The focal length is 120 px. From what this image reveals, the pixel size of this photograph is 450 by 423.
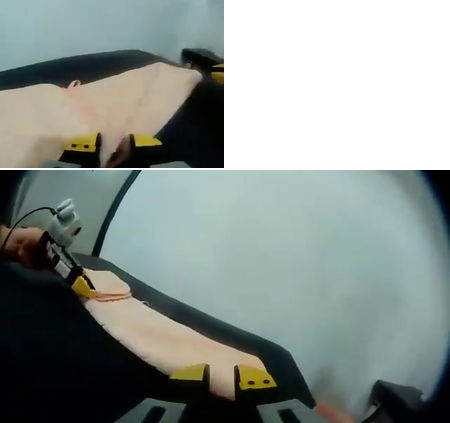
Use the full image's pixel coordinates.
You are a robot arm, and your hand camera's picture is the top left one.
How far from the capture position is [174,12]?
670mm

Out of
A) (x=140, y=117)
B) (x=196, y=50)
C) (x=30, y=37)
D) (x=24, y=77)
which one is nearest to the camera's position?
(x=140, y=117)

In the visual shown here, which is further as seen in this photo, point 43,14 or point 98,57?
point 98,57

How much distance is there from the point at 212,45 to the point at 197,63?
3.176ft

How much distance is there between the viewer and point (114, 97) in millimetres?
203

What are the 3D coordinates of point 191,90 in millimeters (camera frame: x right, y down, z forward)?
(195, 17, 252)

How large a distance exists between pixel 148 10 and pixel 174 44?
1.447 feet

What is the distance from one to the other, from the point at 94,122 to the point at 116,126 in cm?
2.8

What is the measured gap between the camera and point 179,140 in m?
0.136

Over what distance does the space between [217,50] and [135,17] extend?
1990mm

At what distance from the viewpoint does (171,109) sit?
0.634 ft

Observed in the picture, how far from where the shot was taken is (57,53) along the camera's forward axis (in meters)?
0.412

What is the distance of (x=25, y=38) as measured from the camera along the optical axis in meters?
0.311

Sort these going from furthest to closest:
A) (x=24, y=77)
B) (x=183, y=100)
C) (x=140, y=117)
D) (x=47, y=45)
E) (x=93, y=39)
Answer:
(x=93, y=39) → (x=47, y=45) → (x=24, y=77) → (x=183, y=100) → (x=140, y=117)

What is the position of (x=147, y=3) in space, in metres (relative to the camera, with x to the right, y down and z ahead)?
(0.184, -0.432, 0.519)

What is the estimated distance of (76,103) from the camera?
0.581 ft

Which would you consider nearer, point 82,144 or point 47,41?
point 82,144

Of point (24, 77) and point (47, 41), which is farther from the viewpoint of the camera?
point (47, 41)

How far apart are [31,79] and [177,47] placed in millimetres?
1051

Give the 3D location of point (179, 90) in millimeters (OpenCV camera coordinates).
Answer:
(155, 17, 245)

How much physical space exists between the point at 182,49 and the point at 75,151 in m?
1.189

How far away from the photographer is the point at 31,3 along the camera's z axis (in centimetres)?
26.4

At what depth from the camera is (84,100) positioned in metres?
0.187
